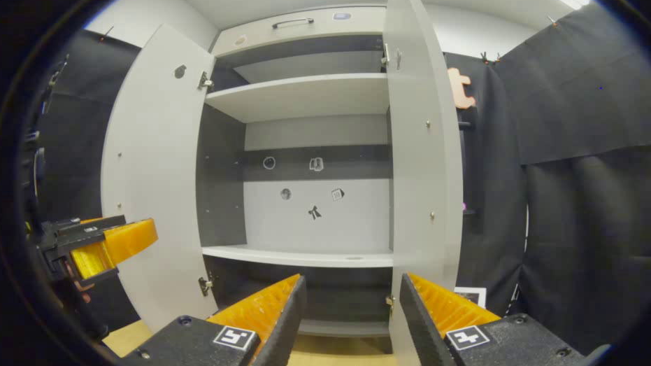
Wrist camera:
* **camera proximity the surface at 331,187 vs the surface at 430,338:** The surface at 430,338
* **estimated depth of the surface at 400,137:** 34 centimetres
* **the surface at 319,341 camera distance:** 55 centimetres
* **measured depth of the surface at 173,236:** 41 centimetres
